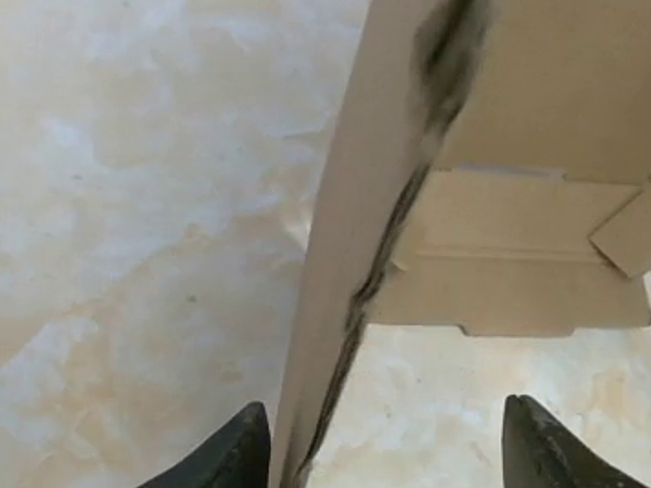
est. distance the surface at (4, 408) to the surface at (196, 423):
5.6 cm
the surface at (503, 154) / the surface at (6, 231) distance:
18.5 cm
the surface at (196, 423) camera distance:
25.1 cm
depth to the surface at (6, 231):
26.2 cm
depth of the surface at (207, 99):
31.0 cm
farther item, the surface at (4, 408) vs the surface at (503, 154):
the surface at (503, 154)
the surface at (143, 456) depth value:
24.2 cm
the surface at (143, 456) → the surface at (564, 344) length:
16.7 cm
